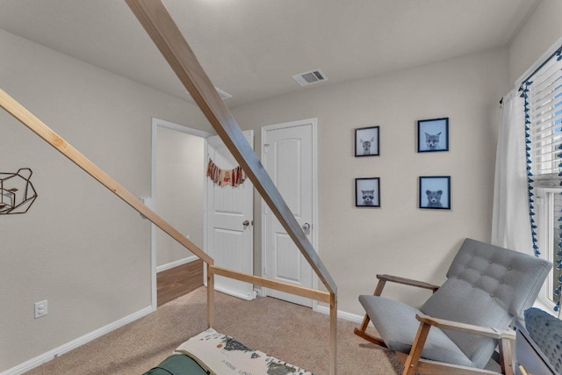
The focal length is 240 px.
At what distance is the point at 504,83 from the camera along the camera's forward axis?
198cm

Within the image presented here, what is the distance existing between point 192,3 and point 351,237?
7.80 ft

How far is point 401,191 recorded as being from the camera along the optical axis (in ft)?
7.70

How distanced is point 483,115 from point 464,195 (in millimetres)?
688

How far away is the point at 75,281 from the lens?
7.00 ft

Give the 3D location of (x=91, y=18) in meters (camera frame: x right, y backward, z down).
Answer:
(-1.28, -1.64, -1.14)

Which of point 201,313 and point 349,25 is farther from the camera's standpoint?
point 201,313

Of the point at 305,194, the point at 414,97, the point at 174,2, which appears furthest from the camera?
the point at 305,194

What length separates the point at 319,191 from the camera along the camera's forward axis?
276cm

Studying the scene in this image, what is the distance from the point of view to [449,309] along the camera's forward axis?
5.83 ft

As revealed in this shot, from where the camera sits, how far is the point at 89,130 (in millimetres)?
2242

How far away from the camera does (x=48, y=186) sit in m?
1.99

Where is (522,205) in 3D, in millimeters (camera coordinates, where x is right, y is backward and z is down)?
(1631, -1640, 125)

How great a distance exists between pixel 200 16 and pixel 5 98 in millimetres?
1146

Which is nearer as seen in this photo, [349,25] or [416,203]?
[349,25]

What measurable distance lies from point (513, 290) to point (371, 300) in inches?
35.1

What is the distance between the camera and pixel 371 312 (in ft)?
5.96

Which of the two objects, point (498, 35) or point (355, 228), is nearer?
point (498, 35)

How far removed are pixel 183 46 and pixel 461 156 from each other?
94.8 inches

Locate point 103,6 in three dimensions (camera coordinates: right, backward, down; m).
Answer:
(-1.12, -1.53, -1.14)

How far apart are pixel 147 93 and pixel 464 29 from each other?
3000 mm

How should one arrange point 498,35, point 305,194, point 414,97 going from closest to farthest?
point 498,35 → point 414,97 → point 305,194

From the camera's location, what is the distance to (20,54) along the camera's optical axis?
1.84 meters
